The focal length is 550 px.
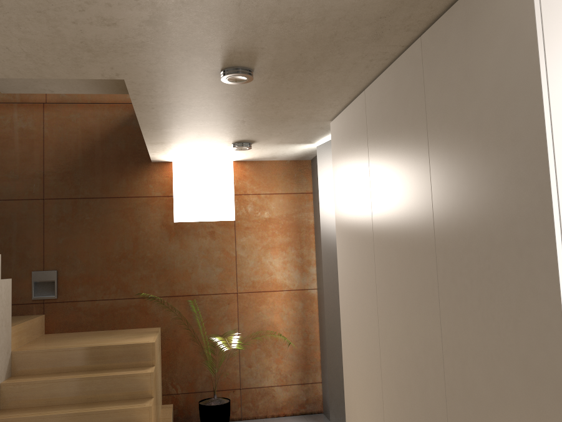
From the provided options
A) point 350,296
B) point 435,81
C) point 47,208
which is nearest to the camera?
point 435,81

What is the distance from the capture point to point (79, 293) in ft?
17.0

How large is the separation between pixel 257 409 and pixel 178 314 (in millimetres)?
1196

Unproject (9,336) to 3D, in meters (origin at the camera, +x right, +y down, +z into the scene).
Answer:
(-2.01, 0.93, 4.08)

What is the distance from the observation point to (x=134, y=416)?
148 inches

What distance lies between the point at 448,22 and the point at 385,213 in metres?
1.09

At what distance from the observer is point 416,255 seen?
263cm

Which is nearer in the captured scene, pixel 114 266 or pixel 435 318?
pixel 435 318

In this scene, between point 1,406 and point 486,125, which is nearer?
point 486,125

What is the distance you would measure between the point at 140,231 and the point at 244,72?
2876 mm

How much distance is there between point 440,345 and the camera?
2.41 meters

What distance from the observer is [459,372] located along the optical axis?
2.25m

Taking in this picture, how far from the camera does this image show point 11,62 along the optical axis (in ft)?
8.67

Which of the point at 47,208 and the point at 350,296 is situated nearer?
the point at 350,296

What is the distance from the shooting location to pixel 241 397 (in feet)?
17.6

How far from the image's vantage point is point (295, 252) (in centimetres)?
558

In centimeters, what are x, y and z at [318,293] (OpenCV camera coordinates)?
(37, 82, 552)

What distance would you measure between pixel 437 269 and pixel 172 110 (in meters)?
2.05

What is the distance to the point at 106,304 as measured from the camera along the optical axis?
17.1 ft

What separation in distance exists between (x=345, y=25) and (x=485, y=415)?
166 cm

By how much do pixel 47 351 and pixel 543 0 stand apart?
13.0ft

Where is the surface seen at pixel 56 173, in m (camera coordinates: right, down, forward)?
(-2.14, -0.35, 5.25)

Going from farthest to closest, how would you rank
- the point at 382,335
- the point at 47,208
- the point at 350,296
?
1. the point at 47,208
2. the point at 350,296
3. the point at 382,335
